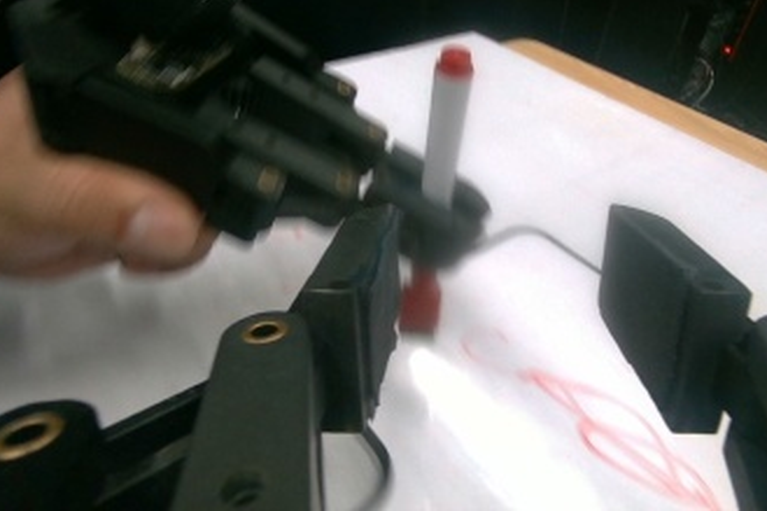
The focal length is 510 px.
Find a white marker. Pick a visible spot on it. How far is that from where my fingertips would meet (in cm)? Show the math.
Where the fingertips would meet: at (500, 260), depth: about 11.2 cm
White marker: at (453, 71), depth: about 13.4 cm
Forward = object depth - fingertip depth = 13.4 - 11.2 = 2.2 cm
Right of the fingertips: about -1.1 cm
Down from the fingertips: about -4.9 cm
Straight-line distance = sqrt(forward^2 + right^2 + down^2) = sqrt(2.2^2 + (-1.1)^2 + (-4.9)^2) = 5.5 cm
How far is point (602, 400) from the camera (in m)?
0.23
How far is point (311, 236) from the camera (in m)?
0.30
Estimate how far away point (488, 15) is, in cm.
138.7
